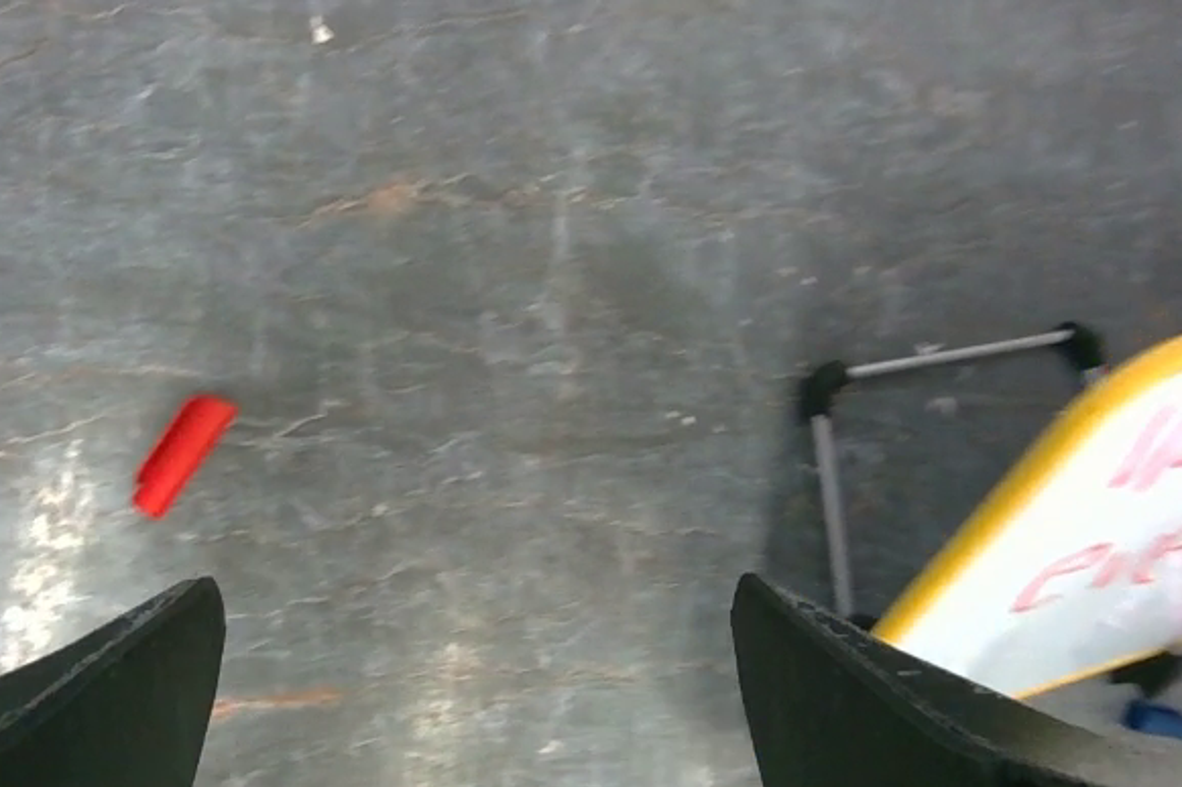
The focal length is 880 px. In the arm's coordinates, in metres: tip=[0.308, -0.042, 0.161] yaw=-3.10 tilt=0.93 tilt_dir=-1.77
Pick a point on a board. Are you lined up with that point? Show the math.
Board: at (1148, 537)
Where the gripper would land, going straight down: (344, 553)
Offset right in the image ≈ 0.213 m
Offset up in the image ≈ 0.005 m
Image right, in the arm's axes = (cos(yaw), sin(yaw)) = (cos(-3.10), sin(-3.10)) = (-0.999, -0.042)
Image up, in the arm's axes = (-sin(yaw), cos(yaw)) = (0.042, -0.999)
Move = offset right · image right + offset up · image up = 0.213 · (-0.999, -0.042) + 0.005 · (0.042, -0.999) = (-0.213, -0.014) m
Goal = tip + move = (0.308, -0.042) + (-0.213, -0.014) = (0.095, -0.056) m
Distance to move = √((-0.213)² + (-0.014)²) = 0.213 m
Lined up (within 0.02 m)? 0.213 ≥ 0.02, so no
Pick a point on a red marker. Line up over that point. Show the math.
Red marker: at (206, 415)
Where the gripper would land, going straight down: (344, 553)
Offset right in the image ≈ -0.044 m
Offset up in the image ≈ 0.044 m
Image right, in the arm's axes = (cos(yaw), sin(yaw)) = (cos(-3.10), sin(-3.10)) = (-0.999, -0.042)
Image up, in the arm's axes = (-sin(yaw), cos(yaw)) = (0.042, -0.999)
Move = offset right · image right + offset up · image up = -0.044 · (-0.999, -0.042) + 0.044 · (0.042, -0.999) = (0.046, -0.042) m
Goal = tip + move = (0.308, -0.042) + (0.046, -0.042) = (0.354, -0.084) m
Distance to move = √(0.046² + (-0.042)²) = 0.062 m
Lined up before moving (within 0.02 m)? 0.062 ≥ 0.02, so no
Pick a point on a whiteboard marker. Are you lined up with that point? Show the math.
Whiteboard marker: at (1154, 720)
Where the gripper would land, going straight down: (344, 553)
Offset right in the image ≈ 0.374 m
Offset up in the image ≈ -0.087 m
Image right, in the arm's axes = (cos(yaw), sin(yaw)) = (cos(-3.10), sin(-3.10)) = (-0.999, -0.042)
Image up, in the arm's axes = (-sin(yaw), cos(yaw)) = (0.042, -0.999)
Move = offset right · image right + offset up · image up = 0.374 · (-0.999, -0.042) + (-0.087) · (0.042, -0.999) = (-0.377, 0.071) m
Goal = tip + move = (0.308, -0.042) + (-0.377, 0.071) = (-0.069, 0.029) m
Distance to move = √((-0.377)² + 0.071²) = 0.384 m
Lined up (within 0.02 m)? 0.384 ≥ 0.02, so no
